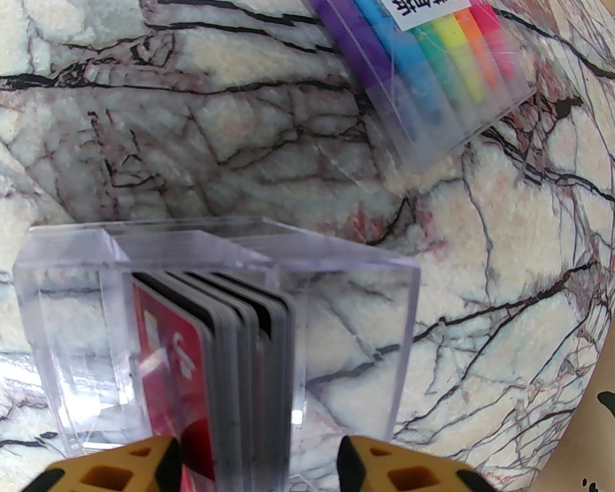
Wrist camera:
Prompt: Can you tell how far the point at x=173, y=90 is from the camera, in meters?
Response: It's about 0.115 m away.

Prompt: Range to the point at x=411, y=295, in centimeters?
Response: Looks like 16.2 cm.

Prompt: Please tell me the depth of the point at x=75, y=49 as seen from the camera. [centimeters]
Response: Close to 10.0 cm.

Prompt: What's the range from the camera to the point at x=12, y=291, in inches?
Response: It's about 4.3 in away.

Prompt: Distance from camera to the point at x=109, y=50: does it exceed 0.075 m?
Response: Yes.

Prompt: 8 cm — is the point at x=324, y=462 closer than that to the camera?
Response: No.

